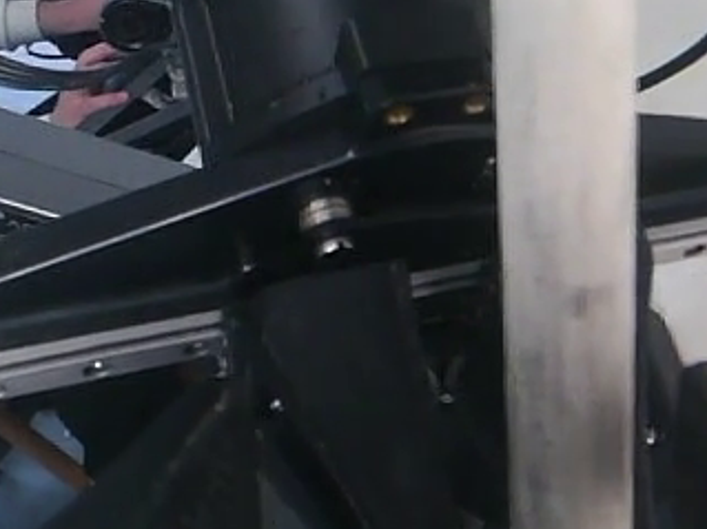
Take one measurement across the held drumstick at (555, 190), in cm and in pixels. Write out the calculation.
True span ≈ 1.3 cm
Endpoints: (497, 190), (637, 190)
Span in pixels = 637 - 497 = 140 px
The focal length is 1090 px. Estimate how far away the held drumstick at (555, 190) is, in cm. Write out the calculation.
Distance from the camera = focal length · true span / span in pixels = 1090 · 1.3 / 140 = 10.1 cm
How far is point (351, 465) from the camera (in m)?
0.138
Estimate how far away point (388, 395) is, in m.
0.141
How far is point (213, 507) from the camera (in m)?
0.100
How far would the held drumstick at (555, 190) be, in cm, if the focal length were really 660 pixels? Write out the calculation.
Distance from the camera = focal length · true span / span in pixels = 660 · 1.3 / 140 = 6.1 cm
